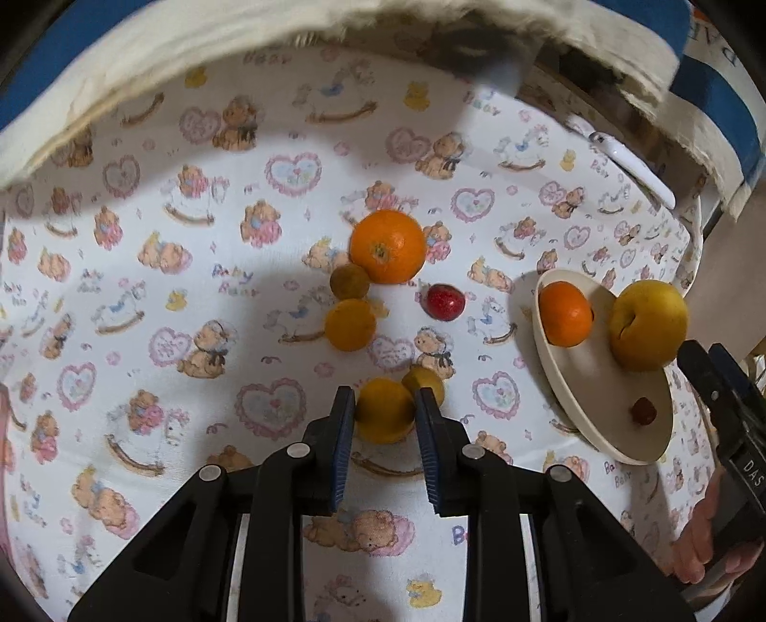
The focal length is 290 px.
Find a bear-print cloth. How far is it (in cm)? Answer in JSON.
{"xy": [168, 260], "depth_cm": 16.7}
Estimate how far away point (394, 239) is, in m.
0.17
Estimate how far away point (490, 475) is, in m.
0.06
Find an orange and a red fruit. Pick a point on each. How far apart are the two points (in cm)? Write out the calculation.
Orange: pixel (389, 247), depth ≈ 17.5 cm
Red fruit: pixel (445, 301), depth ≈ 18.2 cm
Gap in the image plane ≈ 4.8 cm
Depth gap = 18.2 − 17.5 = 0.7 cm
Straight-line distance = √(gap in the image plane² + depth gap²) = √(4.8² + 0.7²) = 4.9 cm
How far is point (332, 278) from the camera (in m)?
0.18
